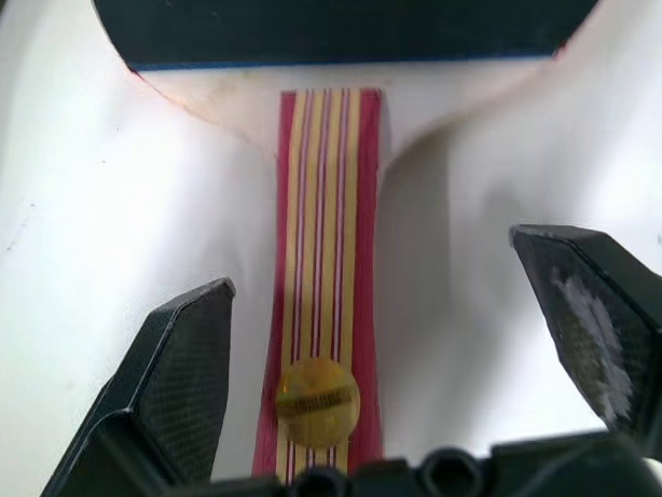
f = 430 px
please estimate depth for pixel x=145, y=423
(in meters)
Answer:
Its depth is about 0.06 m.
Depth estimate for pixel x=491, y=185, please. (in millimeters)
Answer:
That's 117 mm.
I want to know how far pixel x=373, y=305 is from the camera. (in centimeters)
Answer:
Estimated at 11 cm.
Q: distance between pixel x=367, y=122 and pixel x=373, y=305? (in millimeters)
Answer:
Estimated: 47 mm.
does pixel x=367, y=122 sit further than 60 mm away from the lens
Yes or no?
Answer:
yes
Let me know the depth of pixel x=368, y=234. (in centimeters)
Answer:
That's 11 cm.
